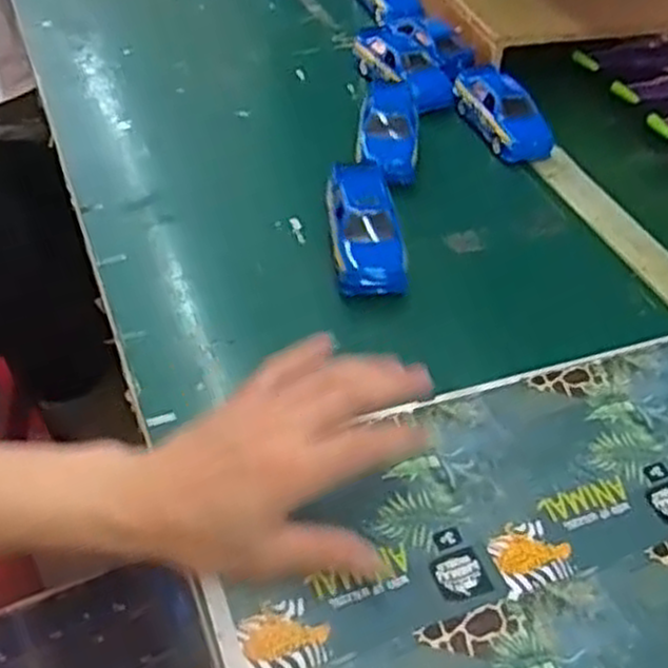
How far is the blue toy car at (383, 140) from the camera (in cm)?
75.0
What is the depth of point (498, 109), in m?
0.753
